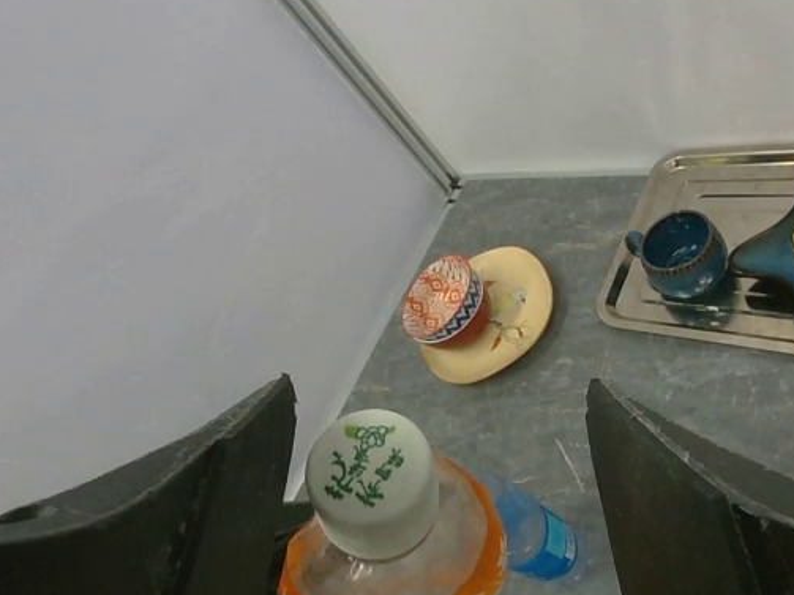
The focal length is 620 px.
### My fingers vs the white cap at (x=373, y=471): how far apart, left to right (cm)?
left by 1.5 centimeters

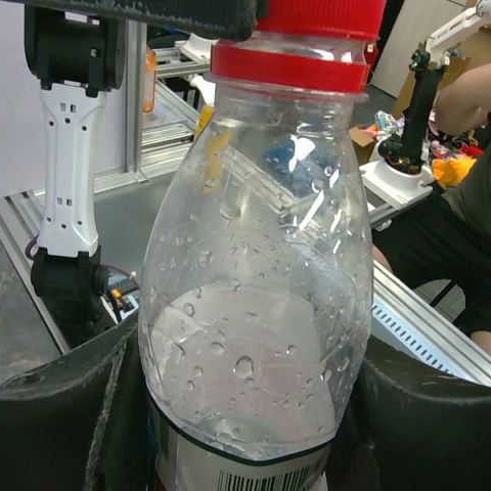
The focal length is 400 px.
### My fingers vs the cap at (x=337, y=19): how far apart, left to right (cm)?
right by 1.8 centimeters

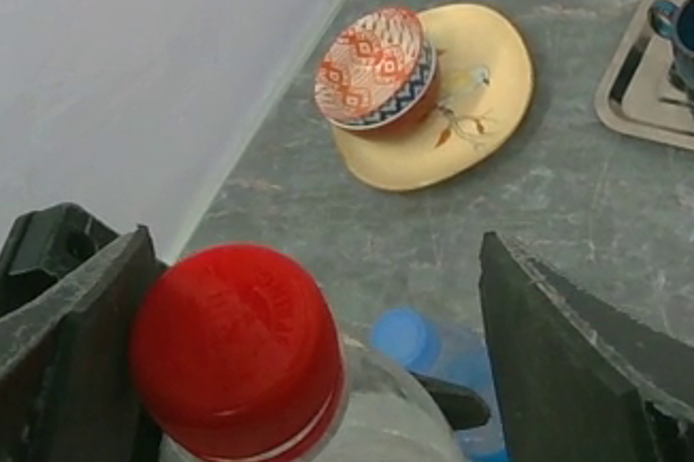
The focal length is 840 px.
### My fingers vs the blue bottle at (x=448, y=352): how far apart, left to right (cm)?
right by 6.5 centimeters

